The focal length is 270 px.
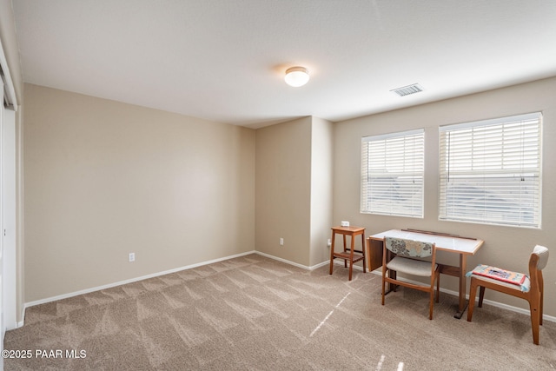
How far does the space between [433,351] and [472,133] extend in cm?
248

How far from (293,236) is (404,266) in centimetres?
186

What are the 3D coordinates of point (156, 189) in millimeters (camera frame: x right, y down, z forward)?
(-1769, 63, 3896)

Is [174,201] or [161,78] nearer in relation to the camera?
[161,78]

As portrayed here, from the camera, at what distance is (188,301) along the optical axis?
3076 mm

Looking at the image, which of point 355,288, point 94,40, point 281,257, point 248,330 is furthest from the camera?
point 281,257

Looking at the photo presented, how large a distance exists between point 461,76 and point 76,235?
4625 millimetres

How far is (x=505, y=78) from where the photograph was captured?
2.73 metres

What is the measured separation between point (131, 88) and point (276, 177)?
257cm

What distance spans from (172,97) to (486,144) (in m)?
3.83

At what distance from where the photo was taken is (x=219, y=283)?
3.61 metres

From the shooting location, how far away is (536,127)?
9.26ft

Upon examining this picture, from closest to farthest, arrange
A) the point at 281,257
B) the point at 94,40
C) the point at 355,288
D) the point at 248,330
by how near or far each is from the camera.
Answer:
the point at 94,40
the point at 248,330
the point at 355,288
the point at 281,257

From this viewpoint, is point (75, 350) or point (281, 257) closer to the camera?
point (75, 350)

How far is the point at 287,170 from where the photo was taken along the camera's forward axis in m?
4.54

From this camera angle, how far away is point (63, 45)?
2131 mm

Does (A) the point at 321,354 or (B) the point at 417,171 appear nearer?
(A) the point at 321,354

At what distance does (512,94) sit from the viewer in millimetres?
2916

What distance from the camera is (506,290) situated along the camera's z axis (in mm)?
2430

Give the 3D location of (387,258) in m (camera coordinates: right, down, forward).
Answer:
(1.38, 0.92, 3.37)

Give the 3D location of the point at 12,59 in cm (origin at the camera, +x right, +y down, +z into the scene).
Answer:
(-194, -92, 195)

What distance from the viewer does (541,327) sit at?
8.44 ft

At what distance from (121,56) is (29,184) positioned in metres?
1.85
